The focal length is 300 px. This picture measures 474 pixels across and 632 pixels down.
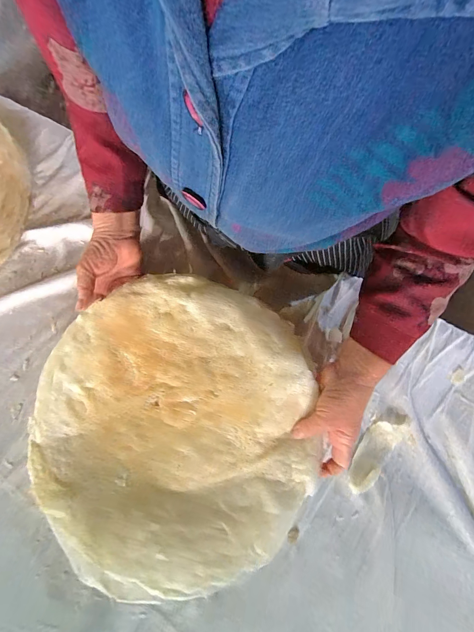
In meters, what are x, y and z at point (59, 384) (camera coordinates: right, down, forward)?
(-0.237, 0.091, 0.407)

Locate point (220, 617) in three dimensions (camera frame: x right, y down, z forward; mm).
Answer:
(-21, 384, 387)

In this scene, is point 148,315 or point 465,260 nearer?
point 465,260

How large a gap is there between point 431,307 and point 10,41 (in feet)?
5.878

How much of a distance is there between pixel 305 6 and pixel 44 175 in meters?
0.555

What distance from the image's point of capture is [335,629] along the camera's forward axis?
37.7 cm

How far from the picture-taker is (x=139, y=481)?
0.388m

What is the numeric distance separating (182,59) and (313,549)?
51.8 centimetres

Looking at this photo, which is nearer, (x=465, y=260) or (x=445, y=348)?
(x=465, y=260)

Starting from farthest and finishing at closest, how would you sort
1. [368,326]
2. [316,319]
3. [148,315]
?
1. [316,319]
2. [148,315]
3. [368,326]

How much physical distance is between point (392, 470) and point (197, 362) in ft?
1.030

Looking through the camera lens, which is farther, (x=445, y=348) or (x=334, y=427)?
(x=445, y=348)

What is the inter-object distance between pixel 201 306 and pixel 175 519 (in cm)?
26.1

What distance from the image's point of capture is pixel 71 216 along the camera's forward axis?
1.638 feet

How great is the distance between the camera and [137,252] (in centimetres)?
42.6

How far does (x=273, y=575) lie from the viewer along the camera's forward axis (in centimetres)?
39.8

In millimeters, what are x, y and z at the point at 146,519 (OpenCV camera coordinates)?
(-109, 246, 367)

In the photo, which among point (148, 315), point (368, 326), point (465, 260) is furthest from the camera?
point (148, 315)

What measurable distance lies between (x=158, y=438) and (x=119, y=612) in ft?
0.712

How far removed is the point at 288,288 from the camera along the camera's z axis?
0.459m

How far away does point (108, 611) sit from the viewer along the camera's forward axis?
14.82 inches

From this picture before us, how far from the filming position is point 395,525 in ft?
1.345

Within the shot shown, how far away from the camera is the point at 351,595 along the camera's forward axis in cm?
38.6
